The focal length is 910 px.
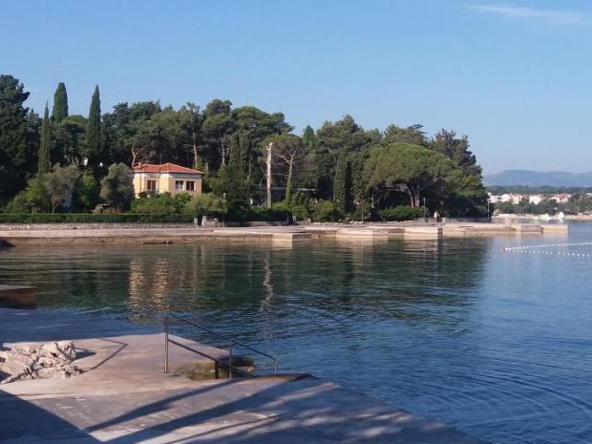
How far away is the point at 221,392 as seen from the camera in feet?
43.8

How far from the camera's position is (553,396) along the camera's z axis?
1699cm

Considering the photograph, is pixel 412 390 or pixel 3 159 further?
pixel 3 159

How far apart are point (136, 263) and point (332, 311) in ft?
71.1

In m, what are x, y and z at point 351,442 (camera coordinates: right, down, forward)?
(0.67, 2.61, 10.94)

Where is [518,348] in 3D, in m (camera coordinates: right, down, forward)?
(5.62, 3.21, 22.86)

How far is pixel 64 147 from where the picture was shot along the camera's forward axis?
7803cm

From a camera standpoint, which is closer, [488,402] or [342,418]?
[342,418]

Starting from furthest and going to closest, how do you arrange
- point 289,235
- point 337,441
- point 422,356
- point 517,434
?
point 289,235
point 422,356
point 517,434
point 337,441

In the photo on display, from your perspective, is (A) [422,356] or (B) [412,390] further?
(A) [422,356]

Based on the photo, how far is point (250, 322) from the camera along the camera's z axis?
2702 centimetres

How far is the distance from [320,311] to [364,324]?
3.22 meters

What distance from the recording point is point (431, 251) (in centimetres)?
6599

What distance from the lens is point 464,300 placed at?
34588mm

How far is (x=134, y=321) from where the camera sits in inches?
1041

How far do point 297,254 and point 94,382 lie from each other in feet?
148

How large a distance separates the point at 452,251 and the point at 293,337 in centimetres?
4447

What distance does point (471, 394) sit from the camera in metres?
17.1

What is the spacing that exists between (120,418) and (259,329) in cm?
1405

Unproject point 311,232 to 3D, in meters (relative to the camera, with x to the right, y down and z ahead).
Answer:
(1.41, 0.88, 78.32)

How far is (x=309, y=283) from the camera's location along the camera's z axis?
130 feet

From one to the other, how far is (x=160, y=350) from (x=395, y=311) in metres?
14.6

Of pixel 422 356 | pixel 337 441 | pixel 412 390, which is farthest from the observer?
pixel 422 356
